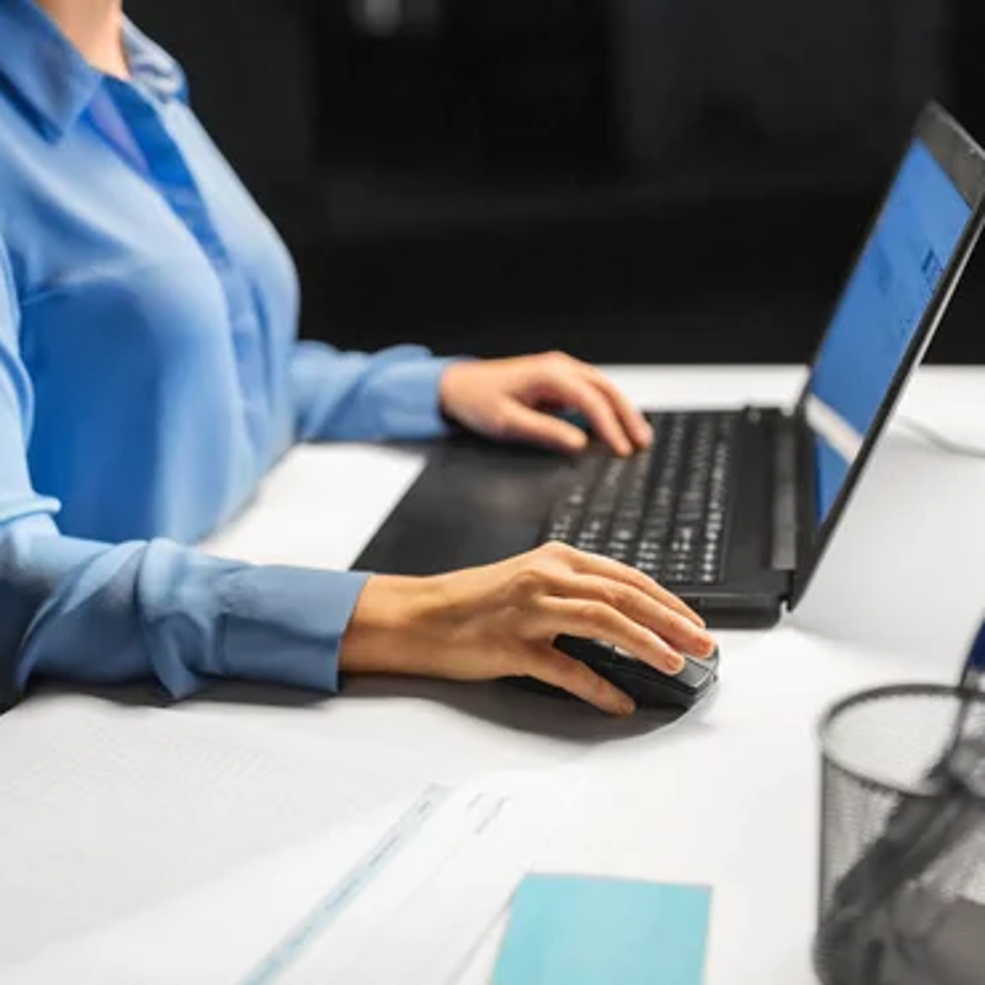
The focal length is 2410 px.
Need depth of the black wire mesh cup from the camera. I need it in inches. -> about 33.2 in
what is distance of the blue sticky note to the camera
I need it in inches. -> about 35.6 in
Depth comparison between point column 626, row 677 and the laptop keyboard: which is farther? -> the laptop keyboard
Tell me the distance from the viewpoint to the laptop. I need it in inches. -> about 54.8 in
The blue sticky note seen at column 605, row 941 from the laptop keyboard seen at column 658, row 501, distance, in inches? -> about 17.5 in
